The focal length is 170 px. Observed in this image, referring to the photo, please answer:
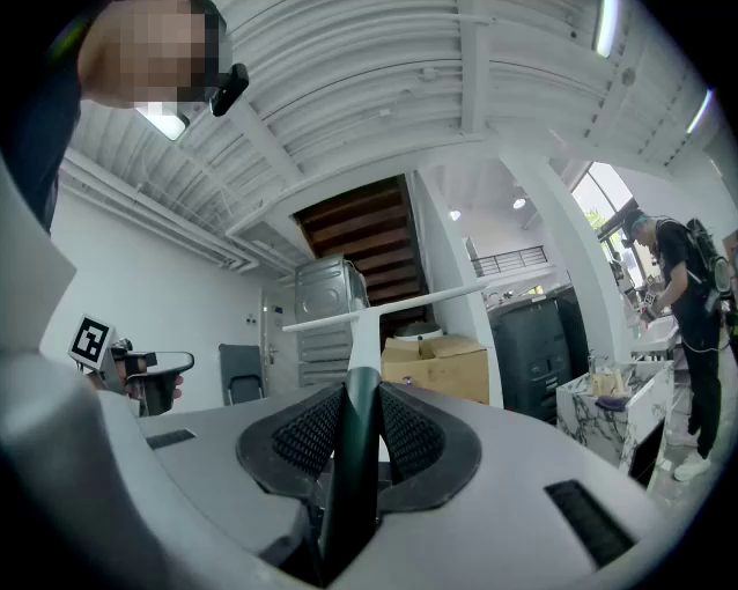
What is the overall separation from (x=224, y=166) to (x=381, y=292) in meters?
2.44

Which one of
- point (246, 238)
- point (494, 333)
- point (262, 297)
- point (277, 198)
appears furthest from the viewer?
point (262, 297)

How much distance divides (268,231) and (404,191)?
175.3 centimetres

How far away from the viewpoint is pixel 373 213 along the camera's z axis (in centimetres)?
191.5

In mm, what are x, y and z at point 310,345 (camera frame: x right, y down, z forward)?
(-450, 389, 1285)

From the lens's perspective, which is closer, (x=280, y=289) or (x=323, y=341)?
(x=323, y=341)

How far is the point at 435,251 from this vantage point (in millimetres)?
1665

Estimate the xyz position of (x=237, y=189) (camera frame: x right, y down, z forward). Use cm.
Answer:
(-135.7, -109.7, 139.0)

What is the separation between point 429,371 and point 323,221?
1.88 m

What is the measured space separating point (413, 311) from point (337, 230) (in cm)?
177.9

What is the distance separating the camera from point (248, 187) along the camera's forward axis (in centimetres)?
142.0

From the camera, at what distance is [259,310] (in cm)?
257.0

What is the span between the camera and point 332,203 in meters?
1.82

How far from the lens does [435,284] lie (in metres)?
2.06

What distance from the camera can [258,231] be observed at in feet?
6.49

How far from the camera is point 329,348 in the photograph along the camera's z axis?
4.071ft

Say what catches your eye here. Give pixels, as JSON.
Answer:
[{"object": "white blade", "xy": [392, 308]}, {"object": "dark handle", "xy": [352, 428]}]

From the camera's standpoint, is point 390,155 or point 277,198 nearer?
point 390,155
